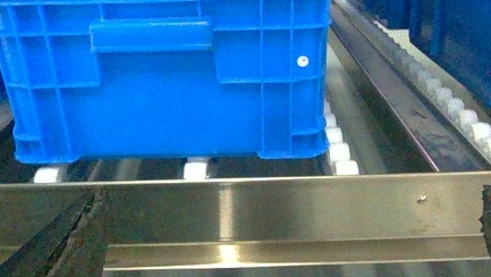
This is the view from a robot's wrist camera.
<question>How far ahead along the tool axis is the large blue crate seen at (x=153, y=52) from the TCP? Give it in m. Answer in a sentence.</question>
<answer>Looking down the gripper's axis, the fingertips are behind the large blue crate seen at (x=153, y=52) by 0.286 meters.</answer>
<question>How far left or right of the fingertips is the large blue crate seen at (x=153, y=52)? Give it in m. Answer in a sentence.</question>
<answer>To be in line with the large blue crate seen at (x=153, y=52), the fingertips should slide 0.094 meters to the left.</answer>
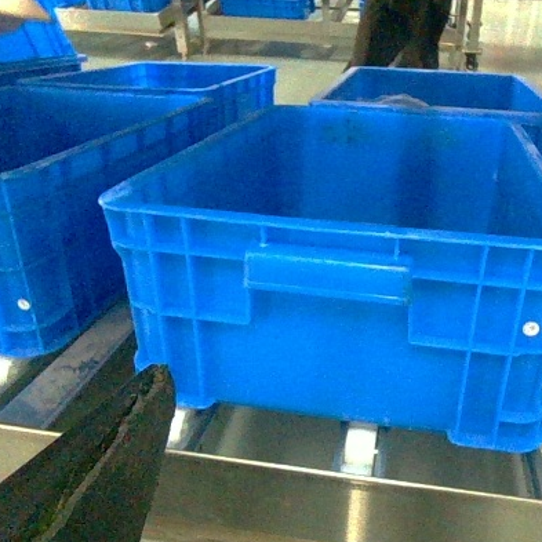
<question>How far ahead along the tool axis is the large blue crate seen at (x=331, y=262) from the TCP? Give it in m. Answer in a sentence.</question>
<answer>Looking down the gripper's axis, the fingertips are behind the large blue crate seen at (x=331, y=262) by 0.210 meters.</answer>
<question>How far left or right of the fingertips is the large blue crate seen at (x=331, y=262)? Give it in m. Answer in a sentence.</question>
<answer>To be in line with the large blue crate seen at (x=331, y=262), the fingertips should slide 0.019 meters to the left.</answer>
